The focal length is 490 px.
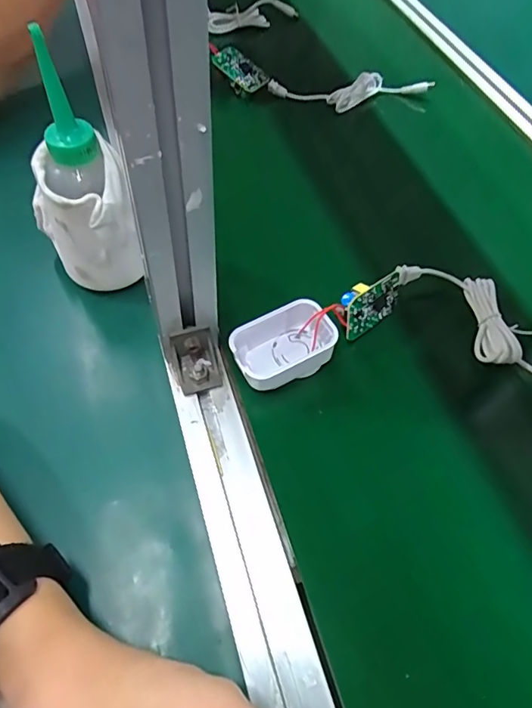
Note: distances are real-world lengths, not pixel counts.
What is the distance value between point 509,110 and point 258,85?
0.314m

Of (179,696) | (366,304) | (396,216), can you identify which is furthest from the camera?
(396,216)

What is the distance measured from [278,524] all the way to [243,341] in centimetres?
12.6

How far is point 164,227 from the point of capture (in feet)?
0.853

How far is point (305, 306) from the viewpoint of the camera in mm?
357

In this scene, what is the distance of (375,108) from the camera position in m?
0.599

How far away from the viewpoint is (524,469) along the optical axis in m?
0.475

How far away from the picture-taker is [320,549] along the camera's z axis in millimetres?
376

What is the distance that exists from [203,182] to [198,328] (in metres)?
0.112

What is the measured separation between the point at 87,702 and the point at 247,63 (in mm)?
602

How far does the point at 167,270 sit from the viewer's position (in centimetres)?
28.6

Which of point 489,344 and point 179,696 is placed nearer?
point 179,696

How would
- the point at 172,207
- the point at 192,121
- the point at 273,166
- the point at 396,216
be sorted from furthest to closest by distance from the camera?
the point at 396,216, the point at 273,166, the point at 172,207, the point at 192,121

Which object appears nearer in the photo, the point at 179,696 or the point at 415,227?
the point at 179,696

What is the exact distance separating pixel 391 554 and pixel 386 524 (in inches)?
0.92

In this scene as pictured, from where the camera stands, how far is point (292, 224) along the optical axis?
2.137 ft

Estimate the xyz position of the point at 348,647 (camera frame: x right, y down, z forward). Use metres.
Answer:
(0.061, 0.219, 0.368)

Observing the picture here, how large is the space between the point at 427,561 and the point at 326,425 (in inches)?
5.22

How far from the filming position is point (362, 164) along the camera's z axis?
0.652m

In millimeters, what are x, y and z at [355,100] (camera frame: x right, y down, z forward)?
(102, -290, 565)

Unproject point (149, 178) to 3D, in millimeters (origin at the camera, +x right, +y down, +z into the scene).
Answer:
(-55, -83, 234)

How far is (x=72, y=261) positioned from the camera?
36.4cm

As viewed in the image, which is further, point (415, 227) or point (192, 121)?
point (415, 227)
